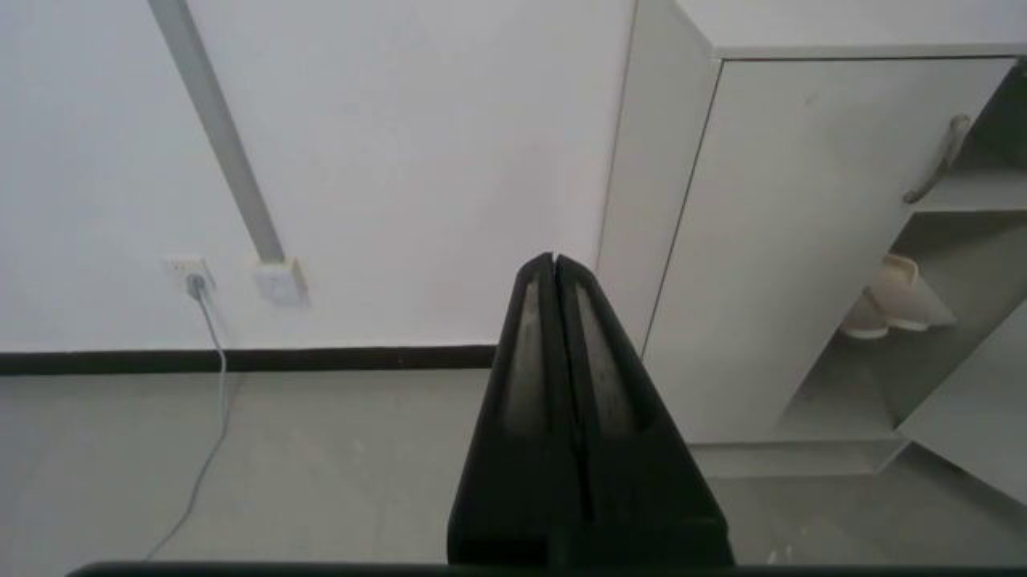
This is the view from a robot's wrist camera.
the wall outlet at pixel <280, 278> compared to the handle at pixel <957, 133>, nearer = The handle
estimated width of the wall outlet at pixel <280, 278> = 9.2 cm
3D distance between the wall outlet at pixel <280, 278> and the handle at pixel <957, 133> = 97.0 cm
